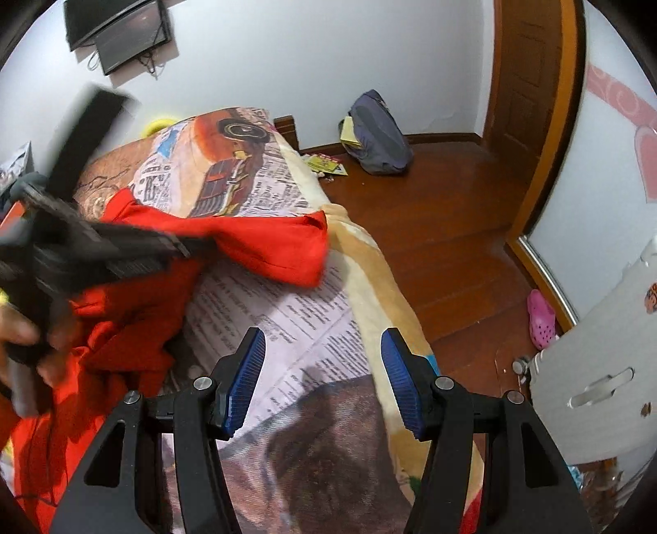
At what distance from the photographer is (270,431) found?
0.140m

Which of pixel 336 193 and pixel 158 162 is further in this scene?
pixel 336 193

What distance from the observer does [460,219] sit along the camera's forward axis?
103.6 cm

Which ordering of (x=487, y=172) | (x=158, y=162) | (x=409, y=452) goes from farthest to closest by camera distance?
(x=487, y=172), (x=158, y=162), (x=409, y=452)

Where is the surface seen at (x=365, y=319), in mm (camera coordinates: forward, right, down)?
(215, 39, 42)

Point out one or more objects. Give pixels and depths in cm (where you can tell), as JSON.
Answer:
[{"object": "bed", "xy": [361, 263], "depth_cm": 26.6}, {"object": "white cabinet", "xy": [607, 369]}, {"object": "wooden floor", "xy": [451, 214], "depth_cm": 105.9}, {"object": "pink clog", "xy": [541, 318]}, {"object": "red garment", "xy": [267, 242], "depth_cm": 21.1}, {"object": "grey backpack", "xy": [379, 136], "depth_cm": 115.8}]

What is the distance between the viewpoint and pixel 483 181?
47.90 inches

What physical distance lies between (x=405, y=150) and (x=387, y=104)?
373mm

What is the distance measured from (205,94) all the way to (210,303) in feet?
4.335

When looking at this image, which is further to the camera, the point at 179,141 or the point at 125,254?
the point at 179,141

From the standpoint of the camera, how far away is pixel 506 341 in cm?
66.4

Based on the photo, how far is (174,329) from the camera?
19.1cm

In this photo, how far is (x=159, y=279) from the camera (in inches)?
7.10

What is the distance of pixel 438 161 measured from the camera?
4.486ft

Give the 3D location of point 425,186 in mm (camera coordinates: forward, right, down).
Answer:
(1209, 561, -453)

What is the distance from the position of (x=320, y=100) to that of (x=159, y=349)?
1.443 meters

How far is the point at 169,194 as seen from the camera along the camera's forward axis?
0.415 m

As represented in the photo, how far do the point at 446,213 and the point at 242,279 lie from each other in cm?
110.5
